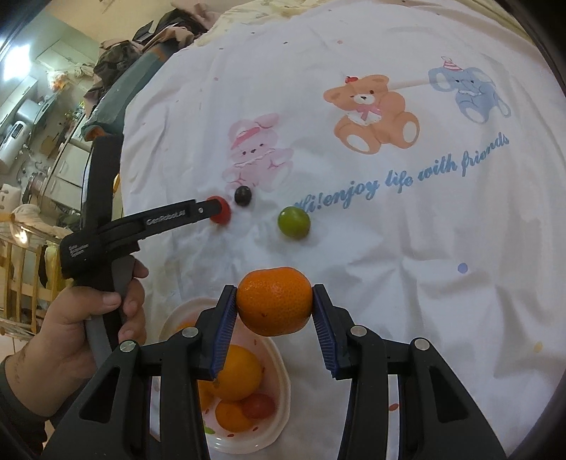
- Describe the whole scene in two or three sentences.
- A black gripper holds an orange fruit above a white sheet printed with cartoon animals and blue lettering. A bowl of fruit sits near the bottom, and a few more round items lie on the sheet. On the left, a person's hand holds a black device, with a cluttered room behind it.
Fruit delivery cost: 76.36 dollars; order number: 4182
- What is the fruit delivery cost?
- The fruit delivery cost is 76.36 dollars.
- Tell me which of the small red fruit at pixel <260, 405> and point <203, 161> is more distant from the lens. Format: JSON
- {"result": "point <203, 161>"}
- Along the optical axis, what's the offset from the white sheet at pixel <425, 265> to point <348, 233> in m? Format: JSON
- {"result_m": 0.041}
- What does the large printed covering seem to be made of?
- Fabric, probably cotton
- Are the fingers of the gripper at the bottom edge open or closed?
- They are partly open, with a round fruit between them.
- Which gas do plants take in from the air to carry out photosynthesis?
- Plants take in carbon dioxide for photosynthesis.
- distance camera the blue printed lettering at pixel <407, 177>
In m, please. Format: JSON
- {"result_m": 0.181}
